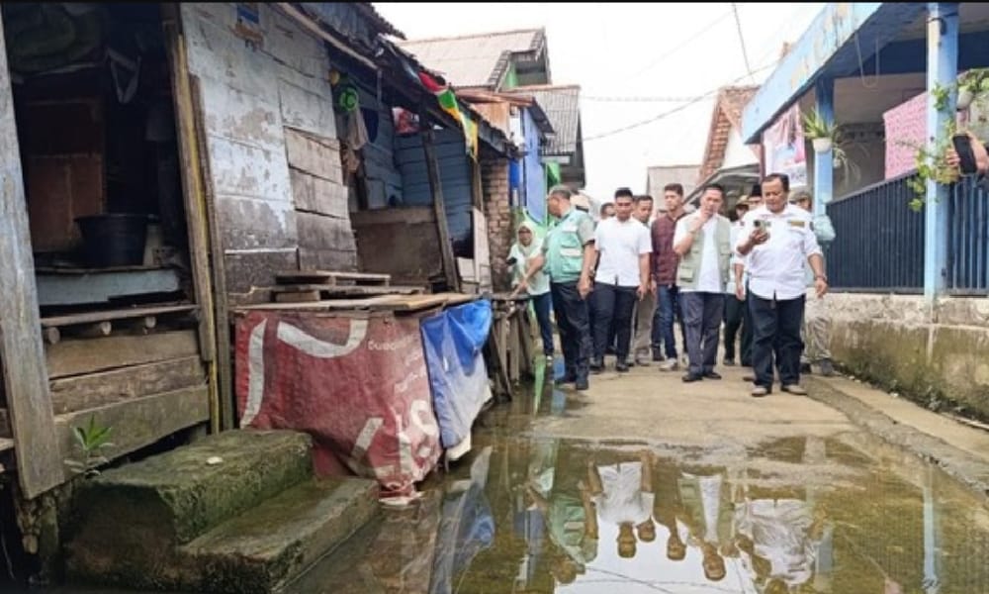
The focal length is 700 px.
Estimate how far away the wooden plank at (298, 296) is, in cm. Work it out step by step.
Edges: (275, 297), (320, 296)
Physical span ≈ 29.0 cm
Apparent span = √((320 - 275)² + (297 - 296)²) = 45 px
Depth = focal length × physical span / apparent span = 700 × 29.0 / 45 = 451.1 cm
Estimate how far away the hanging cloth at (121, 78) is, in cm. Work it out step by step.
Edges: (111, 47), (123, 104)
Physical span ≈ 36.8 cm
Apparent span = √((123 - 111)² + (104 - 47)²) = 58 px
Depth = focal length × physical span / apparent span = 700 × 36.8 / 58 = 444.1 cm
